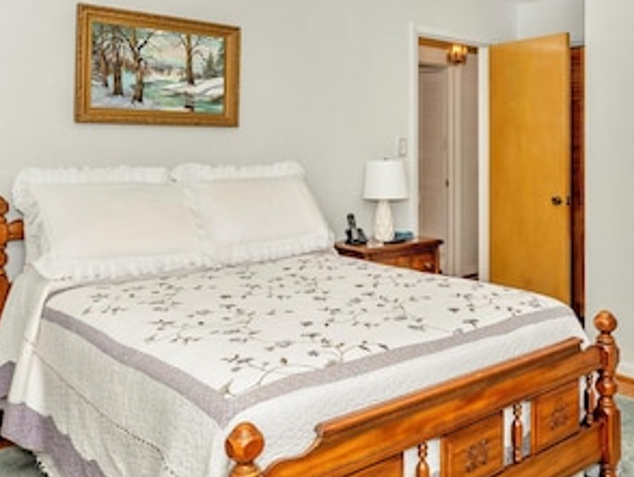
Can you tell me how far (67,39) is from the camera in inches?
133

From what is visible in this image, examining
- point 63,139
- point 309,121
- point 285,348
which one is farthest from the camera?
point 309,121

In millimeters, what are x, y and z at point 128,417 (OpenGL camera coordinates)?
(-518, -497, -2107)

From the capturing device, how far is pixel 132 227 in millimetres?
3170

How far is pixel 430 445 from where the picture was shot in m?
2.01

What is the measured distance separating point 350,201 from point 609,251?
1.63 metres

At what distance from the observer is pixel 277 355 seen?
1977mm

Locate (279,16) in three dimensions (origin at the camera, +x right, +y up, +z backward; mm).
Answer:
(-212, 1312, -3993)

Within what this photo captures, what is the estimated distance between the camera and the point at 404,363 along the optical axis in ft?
6.51

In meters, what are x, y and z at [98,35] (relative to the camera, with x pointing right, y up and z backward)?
(-1.04, 0.99, -3.43)

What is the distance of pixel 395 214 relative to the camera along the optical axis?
4.65 m

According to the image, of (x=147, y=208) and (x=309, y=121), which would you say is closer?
(x=147, y=208)

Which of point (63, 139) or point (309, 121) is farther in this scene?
point (309, 121)

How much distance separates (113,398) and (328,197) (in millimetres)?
2343

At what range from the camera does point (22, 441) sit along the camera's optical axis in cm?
282

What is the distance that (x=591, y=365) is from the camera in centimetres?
242

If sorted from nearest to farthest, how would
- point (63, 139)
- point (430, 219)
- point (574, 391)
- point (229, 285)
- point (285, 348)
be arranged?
1. point (285, 348)
2. point (574, 391)
3. point (229, 285)
4. point (63, 139)
5. point (430, 219)

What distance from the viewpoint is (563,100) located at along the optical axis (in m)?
4.28

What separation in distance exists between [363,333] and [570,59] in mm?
3095

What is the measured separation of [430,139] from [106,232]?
3729mm

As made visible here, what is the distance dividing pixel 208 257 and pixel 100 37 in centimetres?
120

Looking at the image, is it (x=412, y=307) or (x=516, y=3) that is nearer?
(x=412, y=307)

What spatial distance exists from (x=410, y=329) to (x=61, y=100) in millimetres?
2134
